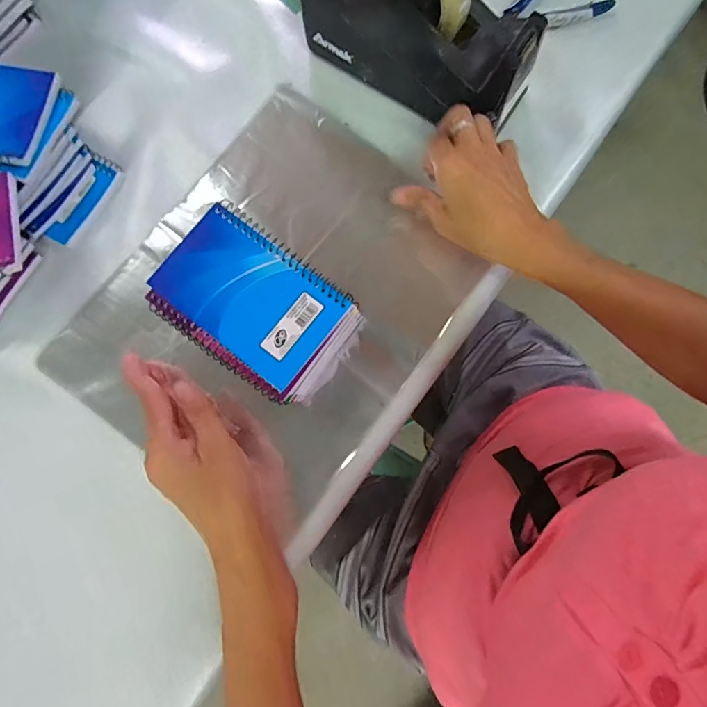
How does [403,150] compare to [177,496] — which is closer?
[177,496]

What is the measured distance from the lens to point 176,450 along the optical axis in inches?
12.34

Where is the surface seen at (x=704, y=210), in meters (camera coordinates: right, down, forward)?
(1.039, -0.425, 1.235)

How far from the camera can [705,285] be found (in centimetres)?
124.1

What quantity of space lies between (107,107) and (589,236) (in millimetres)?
1329

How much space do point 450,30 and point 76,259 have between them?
36.8 centimetres

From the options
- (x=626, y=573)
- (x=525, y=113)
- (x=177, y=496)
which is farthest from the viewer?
(x=525, y=113)

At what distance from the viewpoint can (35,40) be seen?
1.376 feet

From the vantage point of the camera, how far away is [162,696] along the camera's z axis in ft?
1.186

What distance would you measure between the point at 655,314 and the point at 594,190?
1.216m

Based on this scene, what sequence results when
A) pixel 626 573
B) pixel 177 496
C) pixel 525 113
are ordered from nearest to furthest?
pixel 626 573
pixel 177 496
pixel 525 113

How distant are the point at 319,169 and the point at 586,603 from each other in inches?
14.62

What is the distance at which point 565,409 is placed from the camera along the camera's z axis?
0.457m

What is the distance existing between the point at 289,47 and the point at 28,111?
23.0 centimetres

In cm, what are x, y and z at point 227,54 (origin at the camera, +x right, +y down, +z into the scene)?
(-12.2, -29.2, 41.8)

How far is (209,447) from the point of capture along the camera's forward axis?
315mm

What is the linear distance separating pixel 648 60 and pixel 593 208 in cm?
100.9

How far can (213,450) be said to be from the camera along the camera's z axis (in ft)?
1.032

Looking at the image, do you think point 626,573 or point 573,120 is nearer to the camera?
point 626,573

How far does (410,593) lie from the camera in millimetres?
476

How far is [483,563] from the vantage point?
1.251 feet

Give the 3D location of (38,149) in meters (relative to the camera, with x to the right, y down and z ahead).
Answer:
(-0.251, -0.164, 0.357)
